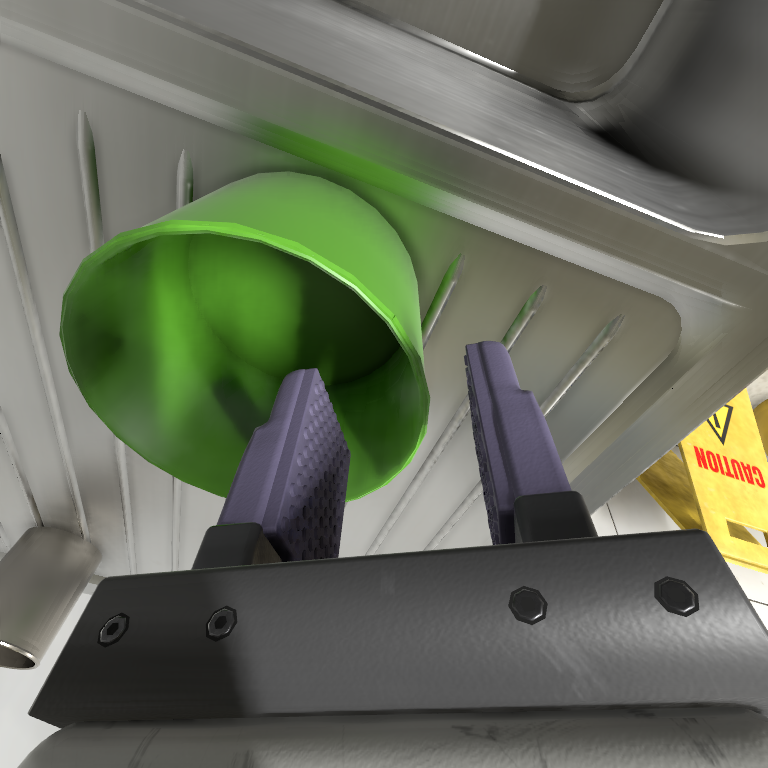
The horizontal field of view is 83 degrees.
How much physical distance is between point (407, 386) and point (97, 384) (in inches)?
5.24

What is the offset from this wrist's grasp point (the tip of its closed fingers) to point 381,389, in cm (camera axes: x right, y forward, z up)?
(-0.7, 10.9, 0.3)

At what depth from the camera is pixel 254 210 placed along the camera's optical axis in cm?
14.2

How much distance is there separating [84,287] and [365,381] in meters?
0.147

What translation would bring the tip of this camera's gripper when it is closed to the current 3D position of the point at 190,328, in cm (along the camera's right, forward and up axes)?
(-11.1, 10.5, 3.7)

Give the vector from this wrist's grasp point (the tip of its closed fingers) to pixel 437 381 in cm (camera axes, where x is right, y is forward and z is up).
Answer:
(2.7, 13.4, 0.8)

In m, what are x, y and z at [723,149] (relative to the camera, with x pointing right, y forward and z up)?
(0.190, 0.243, 0.131)

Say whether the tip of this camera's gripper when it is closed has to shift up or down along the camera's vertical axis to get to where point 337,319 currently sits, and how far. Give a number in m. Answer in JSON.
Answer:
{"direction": "up", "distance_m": 0.042}

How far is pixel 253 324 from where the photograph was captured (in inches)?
9.70

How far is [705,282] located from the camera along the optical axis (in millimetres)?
202

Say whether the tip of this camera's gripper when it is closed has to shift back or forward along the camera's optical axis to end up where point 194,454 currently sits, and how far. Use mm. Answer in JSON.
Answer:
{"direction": "forward", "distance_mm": 85}

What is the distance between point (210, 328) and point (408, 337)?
15.4 centimetres

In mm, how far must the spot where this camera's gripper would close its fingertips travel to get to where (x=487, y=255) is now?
115

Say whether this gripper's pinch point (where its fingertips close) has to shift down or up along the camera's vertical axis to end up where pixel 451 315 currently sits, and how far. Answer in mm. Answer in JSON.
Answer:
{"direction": "up", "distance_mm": 43}

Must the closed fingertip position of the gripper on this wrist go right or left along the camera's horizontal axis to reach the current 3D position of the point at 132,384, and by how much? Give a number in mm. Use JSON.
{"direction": "left", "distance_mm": 120}

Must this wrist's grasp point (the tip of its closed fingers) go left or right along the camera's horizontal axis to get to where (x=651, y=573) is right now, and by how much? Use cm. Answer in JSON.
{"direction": "right", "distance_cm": 2.9}

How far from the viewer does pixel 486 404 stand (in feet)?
0.317

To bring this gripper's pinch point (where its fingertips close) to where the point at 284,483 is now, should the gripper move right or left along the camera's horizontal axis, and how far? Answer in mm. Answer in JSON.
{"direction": "left", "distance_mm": 26}

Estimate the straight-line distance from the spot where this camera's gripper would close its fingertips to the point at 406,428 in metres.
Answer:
0.061

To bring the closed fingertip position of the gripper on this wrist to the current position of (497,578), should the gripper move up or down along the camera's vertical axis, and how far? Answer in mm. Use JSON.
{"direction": "down", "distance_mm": 20}
